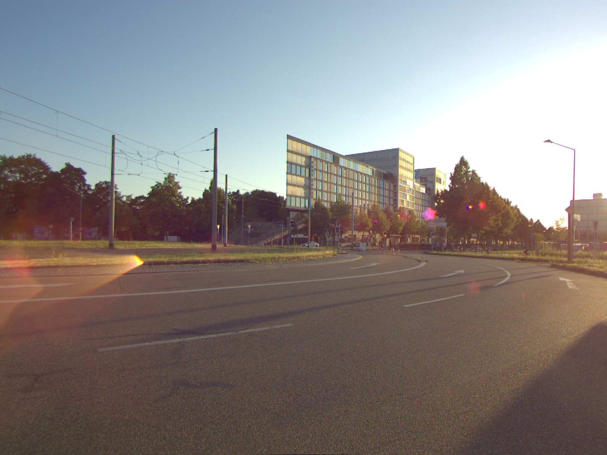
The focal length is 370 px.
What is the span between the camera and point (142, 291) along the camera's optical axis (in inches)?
337

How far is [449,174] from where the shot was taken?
6202 cm

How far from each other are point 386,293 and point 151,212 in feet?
231

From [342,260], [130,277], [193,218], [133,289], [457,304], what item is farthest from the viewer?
[193,218]

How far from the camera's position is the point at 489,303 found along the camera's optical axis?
835 cm

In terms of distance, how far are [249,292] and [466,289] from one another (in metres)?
6.05

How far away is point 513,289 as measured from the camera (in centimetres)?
1073

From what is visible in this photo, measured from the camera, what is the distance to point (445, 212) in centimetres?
6256

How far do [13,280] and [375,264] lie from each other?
13520 mm

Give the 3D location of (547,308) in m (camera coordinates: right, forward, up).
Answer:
(5.24, 7.95, -1.68)

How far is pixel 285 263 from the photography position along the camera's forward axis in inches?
669

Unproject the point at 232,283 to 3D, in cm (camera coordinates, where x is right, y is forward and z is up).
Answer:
(-194, 1022, -146)

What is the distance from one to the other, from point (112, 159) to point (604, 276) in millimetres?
31913

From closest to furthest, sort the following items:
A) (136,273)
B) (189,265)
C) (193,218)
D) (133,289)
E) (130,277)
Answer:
(133,289), (130,277), (136,273), (189,265), (193,218)

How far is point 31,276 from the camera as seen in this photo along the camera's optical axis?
10.5 meters

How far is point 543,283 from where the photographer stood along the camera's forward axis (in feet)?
41.0

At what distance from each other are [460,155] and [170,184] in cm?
5243

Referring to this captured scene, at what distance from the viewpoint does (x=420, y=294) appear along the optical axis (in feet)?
30.1

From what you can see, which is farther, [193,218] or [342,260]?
[193,218]

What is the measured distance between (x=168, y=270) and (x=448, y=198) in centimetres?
5332

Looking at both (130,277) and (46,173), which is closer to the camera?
(130,277)

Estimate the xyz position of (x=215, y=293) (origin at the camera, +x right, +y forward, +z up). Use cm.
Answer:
(-202, 865, -148)

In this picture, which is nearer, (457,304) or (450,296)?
(457,304)
